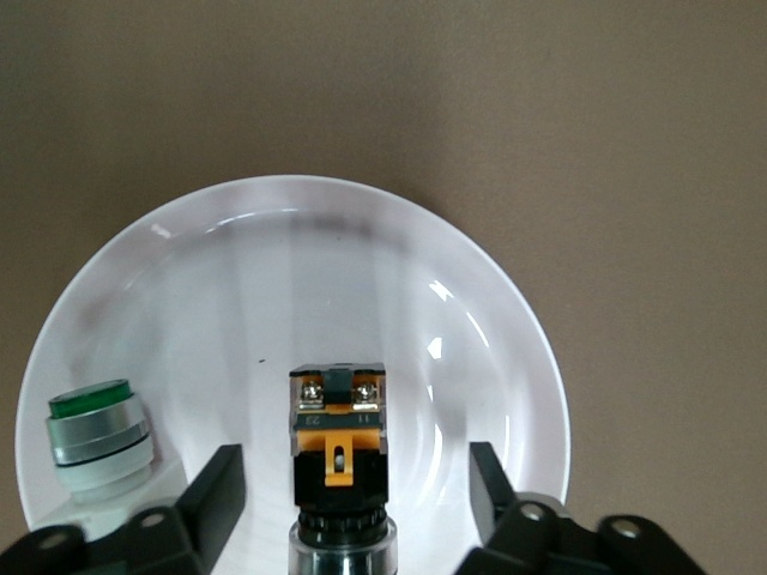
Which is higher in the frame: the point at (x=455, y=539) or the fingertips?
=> The fingertips
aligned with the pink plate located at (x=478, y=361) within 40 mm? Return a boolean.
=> False
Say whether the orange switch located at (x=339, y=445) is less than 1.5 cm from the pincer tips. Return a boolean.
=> False
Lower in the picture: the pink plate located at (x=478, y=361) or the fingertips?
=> The fingertips
